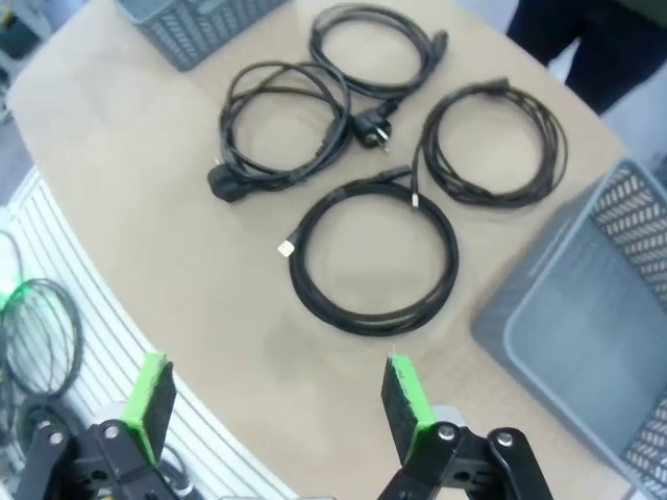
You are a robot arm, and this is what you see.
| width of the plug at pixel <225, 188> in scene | 3 centimeters. |
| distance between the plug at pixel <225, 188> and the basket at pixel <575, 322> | 41 centimeters. |
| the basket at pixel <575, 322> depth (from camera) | 36 centimeters. |
